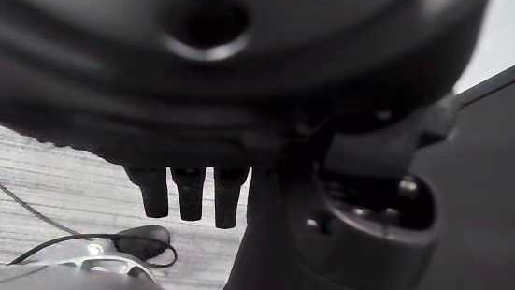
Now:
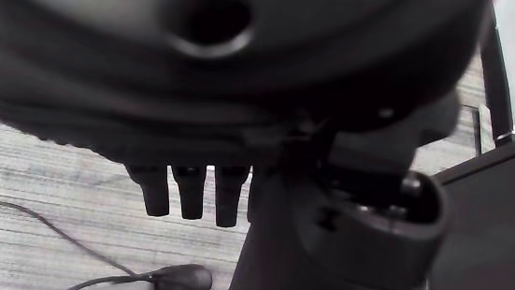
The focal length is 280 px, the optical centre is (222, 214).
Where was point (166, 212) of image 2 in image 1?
on the gripper
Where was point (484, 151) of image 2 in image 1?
out of view
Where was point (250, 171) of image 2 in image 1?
on the gripper
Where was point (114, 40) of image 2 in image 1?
on the gripper
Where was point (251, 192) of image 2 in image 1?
on the gripper
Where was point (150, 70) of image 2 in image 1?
on the gripper
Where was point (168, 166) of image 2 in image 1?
on the gripper
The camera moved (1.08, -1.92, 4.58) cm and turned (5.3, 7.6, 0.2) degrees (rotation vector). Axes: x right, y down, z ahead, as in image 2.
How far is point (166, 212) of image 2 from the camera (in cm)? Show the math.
Match in image 1: it moves with the camera, so can't triangulate
Depth by eye ≈ 6.0 cm
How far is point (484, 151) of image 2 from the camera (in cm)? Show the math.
Match in image 1: out of view, so can't triangulate
Depth by eye ≈ 60.0 cm
